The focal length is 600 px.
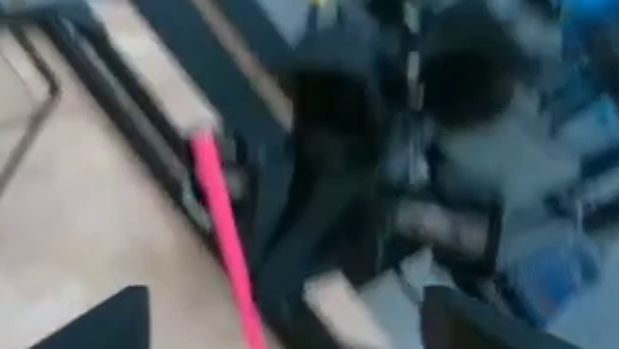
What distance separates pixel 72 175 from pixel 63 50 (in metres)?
0.184

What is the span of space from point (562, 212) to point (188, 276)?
101.2 centimetres

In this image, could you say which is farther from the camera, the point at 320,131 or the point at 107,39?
the point at 107,39

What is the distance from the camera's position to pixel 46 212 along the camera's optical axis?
1.864 feet

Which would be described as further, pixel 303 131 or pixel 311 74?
pixel 303 131

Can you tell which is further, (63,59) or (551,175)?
(551,175)

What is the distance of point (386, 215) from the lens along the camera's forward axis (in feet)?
0.968

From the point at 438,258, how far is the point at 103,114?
517 millimetres

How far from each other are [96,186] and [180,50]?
1.848m

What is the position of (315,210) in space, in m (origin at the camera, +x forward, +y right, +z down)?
(0.291, 0.002, 0.018)

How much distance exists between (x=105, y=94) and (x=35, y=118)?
0.270m

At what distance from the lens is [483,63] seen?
0.330 meters

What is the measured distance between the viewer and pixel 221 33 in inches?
105.48

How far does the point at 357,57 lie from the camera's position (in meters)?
0.293

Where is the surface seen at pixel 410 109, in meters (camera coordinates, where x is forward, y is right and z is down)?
(0.332, 0.053, -0.034)

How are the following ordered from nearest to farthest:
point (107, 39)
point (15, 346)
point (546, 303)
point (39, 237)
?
point (15, 346), point (39, 237), point (107, 39), point (546, 303)

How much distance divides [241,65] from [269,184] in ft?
7.833

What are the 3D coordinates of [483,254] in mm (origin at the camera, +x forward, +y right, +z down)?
(299, 83, 39)

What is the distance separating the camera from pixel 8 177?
1.801 ft

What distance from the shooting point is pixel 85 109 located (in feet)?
2.251

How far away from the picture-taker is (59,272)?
54.0 cm

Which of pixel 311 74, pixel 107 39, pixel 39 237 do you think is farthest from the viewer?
pixel 107 39

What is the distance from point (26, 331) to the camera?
1.586ft
